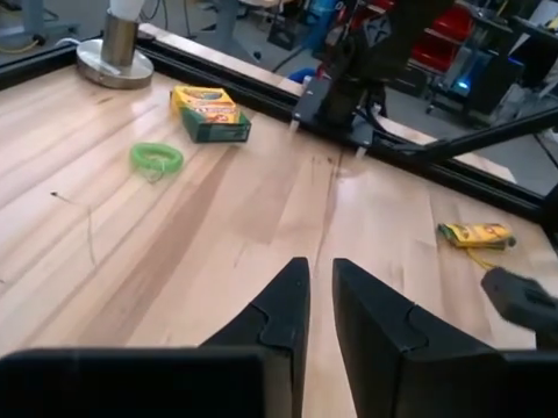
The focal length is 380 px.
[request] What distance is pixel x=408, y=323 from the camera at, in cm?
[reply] It's 6.6 cm away.
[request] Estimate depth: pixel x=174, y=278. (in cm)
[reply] I'd say 29.9 cm.
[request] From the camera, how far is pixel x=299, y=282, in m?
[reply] 0.087 m or so.
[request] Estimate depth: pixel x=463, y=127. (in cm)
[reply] The depth is 348.9 cm.
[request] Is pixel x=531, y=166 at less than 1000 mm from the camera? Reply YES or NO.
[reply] NO
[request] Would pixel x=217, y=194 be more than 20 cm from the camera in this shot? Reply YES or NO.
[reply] YES
